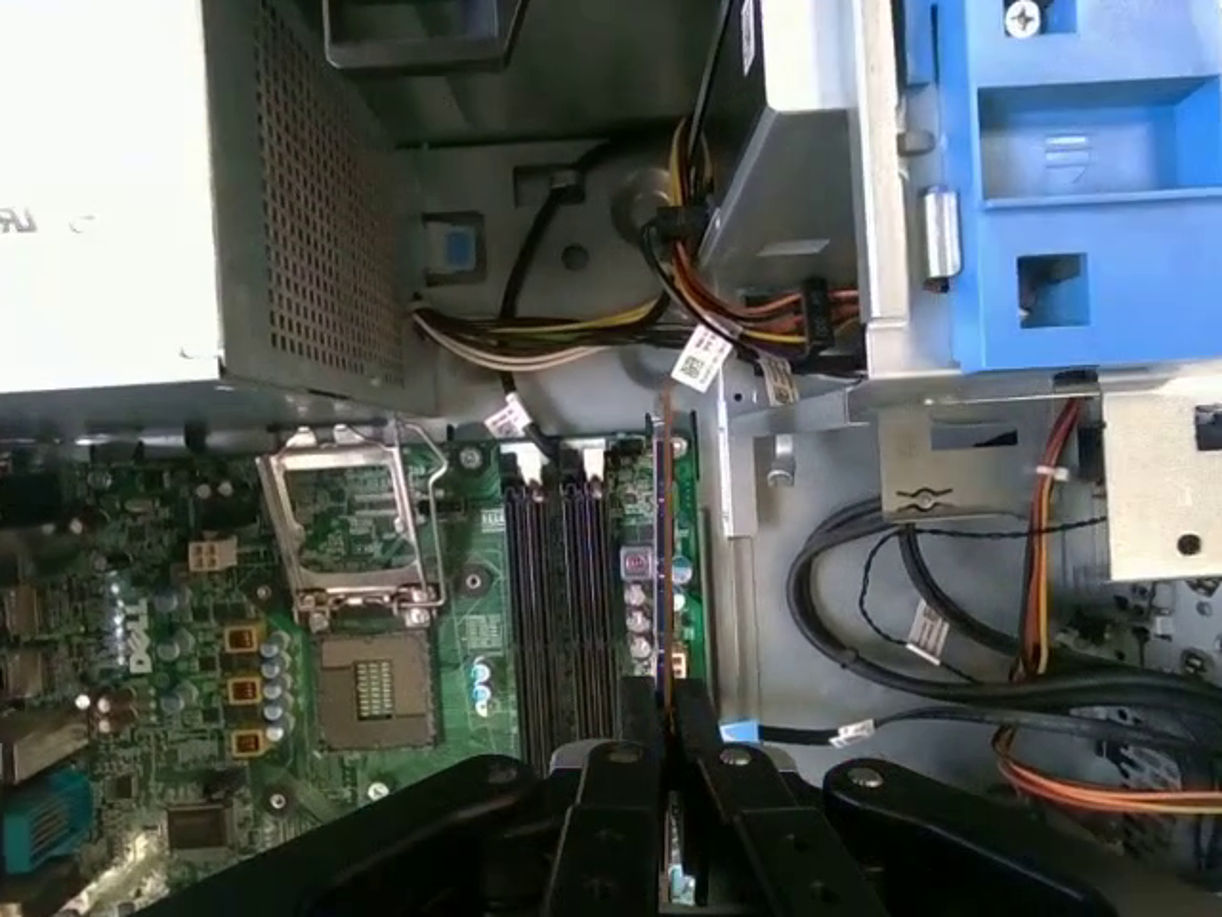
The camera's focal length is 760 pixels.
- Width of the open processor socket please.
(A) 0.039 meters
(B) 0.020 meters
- A
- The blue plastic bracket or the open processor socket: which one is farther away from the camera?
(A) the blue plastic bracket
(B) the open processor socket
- B
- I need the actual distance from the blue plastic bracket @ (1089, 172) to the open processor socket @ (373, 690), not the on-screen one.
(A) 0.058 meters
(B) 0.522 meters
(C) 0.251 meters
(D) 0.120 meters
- C
